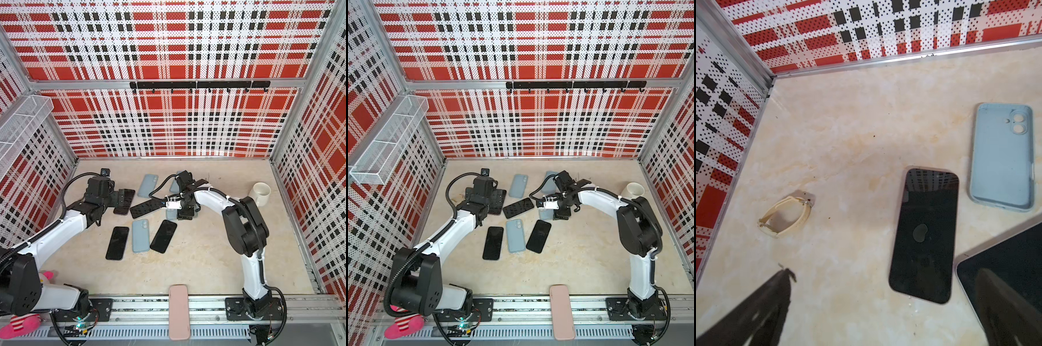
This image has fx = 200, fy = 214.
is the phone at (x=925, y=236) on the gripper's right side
Yes.
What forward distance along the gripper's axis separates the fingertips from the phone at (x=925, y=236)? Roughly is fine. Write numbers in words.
Twelve centimetres.
